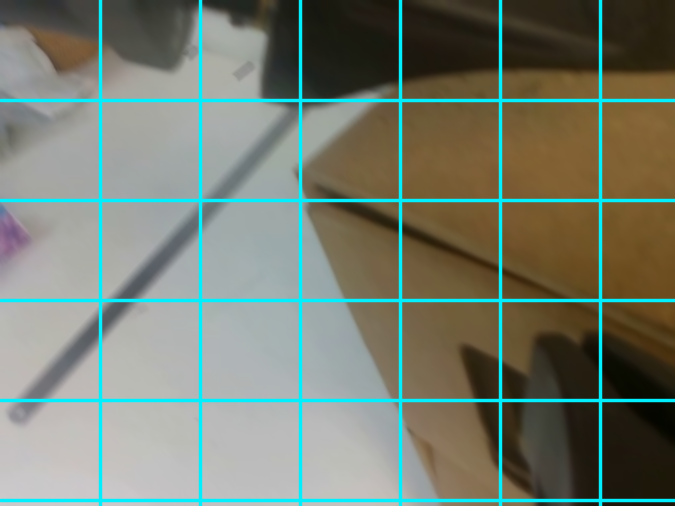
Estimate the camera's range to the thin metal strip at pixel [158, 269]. Approximately 0.656 m.
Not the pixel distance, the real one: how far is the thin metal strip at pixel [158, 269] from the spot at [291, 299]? Approximately 0.171 m.
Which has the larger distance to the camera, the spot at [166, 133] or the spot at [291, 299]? The spot at [166, 133].
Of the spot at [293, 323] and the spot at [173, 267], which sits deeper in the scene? The spot at [173, 267].
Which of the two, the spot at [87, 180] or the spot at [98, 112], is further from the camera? The spot at [98, 112].
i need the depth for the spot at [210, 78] Approximately 0.925 m.
